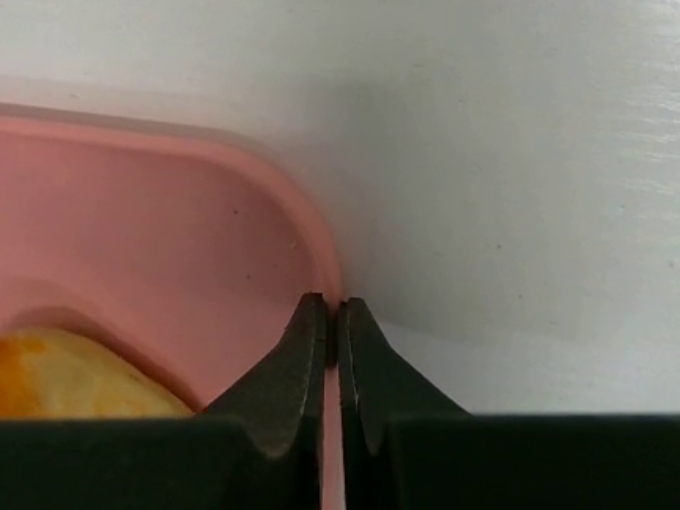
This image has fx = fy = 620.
the spot at (367, 13) camera range: 12.5 cm
the spot at (660, 254) camera range: 12.8 cm
the spot at (603, 29) camera range: 11.3 cm
the spot at (551, 405) camera range: 15.2 cm
the spot at (310, 276) camera range: 15.3 cm
the spot at (178, 98) camera range: 14.7 cm
the spot at (447, 151) range from camera: 13.3 cm
spatial distance the spot at (551, 405) to the spot at (660, 254): 4.6 cm
